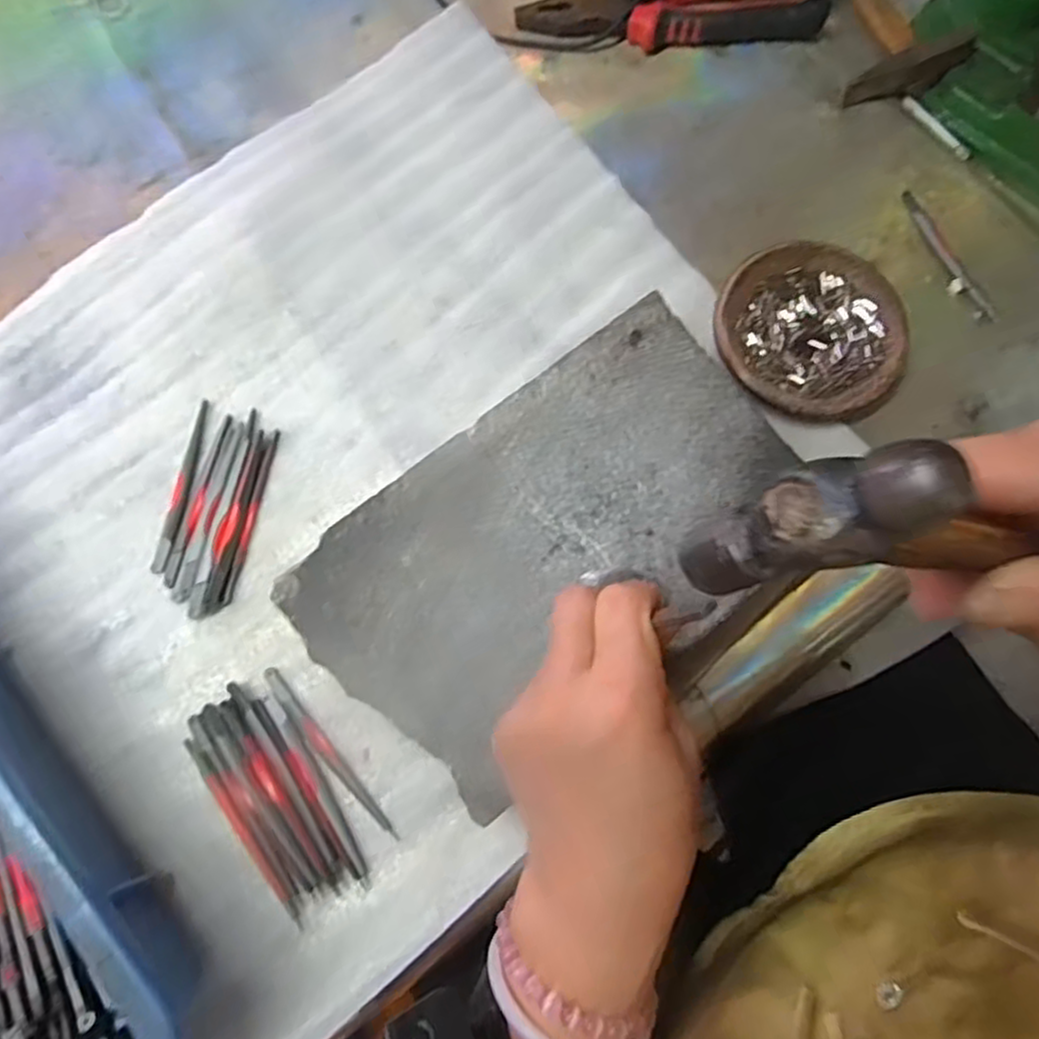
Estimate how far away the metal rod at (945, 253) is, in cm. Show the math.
Opposite edges: (903, 191), (992, 321)
True span: about 10.0 cm
Apparent span = sqrt((992 - 903)^2 + (321 - 191)^2) = 158 px
Focal length: about 690 px
Distance from the camera = focal length * true span / apparent span = 690 * 10.0 / 158 = 43.7 cm
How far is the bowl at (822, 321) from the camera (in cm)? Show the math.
Opposite edges: (713, 328), (909, 328)
True span: about 11.8 cm
Apparent span = 909 - 713 = 196 px
Distance from the camera = focal length * true span / apparent span = 690 * 11.8 / 196 = 41.5 cm
